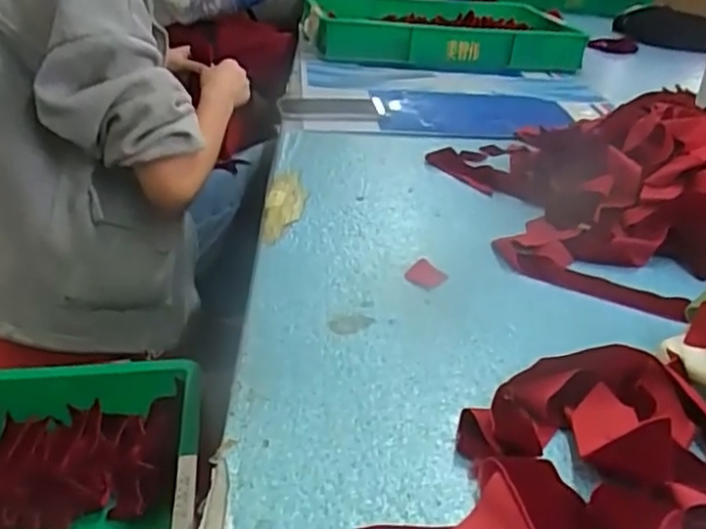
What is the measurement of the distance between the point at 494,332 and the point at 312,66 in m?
0.94

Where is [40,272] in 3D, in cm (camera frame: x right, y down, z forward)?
(-37.1, 0.9, 86.0)

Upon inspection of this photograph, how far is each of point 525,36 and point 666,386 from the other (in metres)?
1.03

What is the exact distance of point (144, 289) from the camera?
3.025ft

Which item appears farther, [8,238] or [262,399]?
[8,238]

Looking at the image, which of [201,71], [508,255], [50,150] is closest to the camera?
[508,255]

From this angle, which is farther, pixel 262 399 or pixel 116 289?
pixel 116 289

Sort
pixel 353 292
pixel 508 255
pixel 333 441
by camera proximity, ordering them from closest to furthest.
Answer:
1. pixel 333 441
2. pixel 353 292
3. pixel 508 255

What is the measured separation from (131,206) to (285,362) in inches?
18.87

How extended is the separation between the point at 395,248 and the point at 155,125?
0.32 m

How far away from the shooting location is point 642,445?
1.245ft

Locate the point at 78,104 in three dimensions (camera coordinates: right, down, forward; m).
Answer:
(-0.276, -0.163, 0.727)

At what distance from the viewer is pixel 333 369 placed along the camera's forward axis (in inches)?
19.12

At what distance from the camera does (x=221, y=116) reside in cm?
113.5

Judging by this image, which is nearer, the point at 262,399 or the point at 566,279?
the point at 262,399

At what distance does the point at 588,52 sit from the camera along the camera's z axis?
1.64 meters

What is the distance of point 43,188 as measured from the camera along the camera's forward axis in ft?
2.69

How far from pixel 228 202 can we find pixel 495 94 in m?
0.52

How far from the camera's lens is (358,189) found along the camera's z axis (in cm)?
78.2

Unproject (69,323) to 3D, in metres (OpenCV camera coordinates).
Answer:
(-0.349, 0.073, 0.888)

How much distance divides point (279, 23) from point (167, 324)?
4.656 ft

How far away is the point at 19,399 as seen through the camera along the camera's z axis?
722mm

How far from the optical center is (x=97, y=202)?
86.0cm
